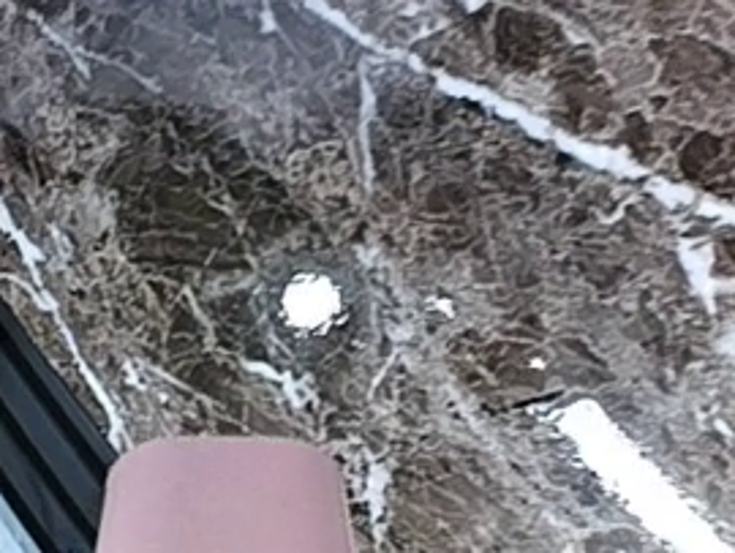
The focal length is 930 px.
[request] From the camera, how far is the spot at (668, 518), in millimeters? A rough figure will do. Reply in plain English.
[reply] I'd say 243 mm.
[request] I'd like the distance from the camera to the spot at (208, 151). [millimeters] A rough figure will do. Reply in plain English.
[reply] The spot at (208, 151) sits about 310 mm away.
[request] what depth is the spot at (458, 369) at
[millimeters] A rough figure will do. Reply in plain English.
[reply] Around 272 mm.
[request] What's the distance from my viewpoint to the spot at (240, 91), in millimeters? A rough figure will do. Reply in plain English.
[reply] Roughly 299 mm.
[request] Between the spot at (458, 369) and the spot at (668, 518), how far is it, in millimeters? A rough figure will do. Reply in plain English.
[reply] ~75 mm
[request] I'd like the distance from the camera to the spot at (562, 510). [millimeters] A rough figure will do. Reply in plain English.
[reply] Looks like 260 mm.
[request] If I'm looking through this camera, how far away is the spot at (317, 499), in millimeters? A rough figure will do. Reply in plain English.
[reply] It's 92 mm away.
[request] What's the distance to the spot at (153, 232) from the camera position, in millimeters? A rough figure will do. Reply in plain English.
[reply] Its depth is about 328 mm.
